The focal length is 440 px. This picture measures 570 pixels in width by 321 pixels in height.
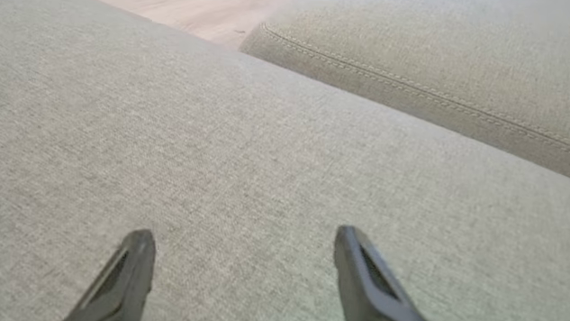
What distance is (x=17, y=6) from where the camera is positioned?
280mm

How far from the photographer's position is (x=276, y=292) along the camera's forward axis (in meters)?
0.129

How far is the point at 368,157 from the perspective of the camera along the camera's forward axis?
0.209m

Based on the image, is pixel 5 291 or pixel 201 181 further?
pixel 201 181

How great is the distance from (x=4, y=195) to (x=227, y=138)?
90mm

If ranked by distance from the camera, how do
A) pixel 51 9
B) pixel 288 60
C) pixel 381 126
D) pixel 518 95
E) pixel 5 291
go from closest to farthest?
pixel 5 291 → pixel 381 126 → pixel 51 9 → pixel 518 95 → pixel 288 60

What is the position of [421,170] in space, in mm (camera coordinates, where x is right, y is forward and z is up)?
(62, 210, -5)

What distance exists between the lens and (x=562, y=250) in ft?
0.604

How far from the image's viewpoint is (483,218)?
0.618 feet

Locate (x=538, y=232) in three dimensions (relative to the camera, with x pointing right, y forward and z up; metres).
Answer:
(0.104, 0.192, -0.030)

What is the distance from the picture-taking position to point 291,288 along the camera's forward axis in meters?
0.132

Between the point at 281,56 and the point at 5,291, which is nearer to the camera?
the point at 5,291

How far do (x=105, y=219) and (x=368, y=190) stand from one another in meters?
0.104

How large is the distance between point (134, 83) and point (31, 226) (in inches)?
4.28

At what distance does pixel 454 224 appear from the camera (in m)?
0.179

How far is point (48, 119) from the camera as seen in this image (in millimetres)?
178

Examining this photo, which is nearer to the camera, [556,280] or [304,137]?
[556,280]

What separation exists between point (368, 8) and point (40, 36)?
1.168 ft

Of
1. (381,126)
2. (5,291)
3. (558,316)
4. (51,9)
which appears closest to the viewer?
(5,291)

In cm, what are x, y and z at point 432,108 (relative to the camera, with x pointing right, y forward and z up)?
(13.2, 42.2, 4.6)

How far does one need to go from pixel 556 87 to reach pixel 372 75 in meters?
0.160

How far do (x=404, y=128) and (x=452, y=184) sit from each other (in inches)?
2.12

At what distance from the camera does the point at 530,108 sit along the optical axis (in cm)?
40.8
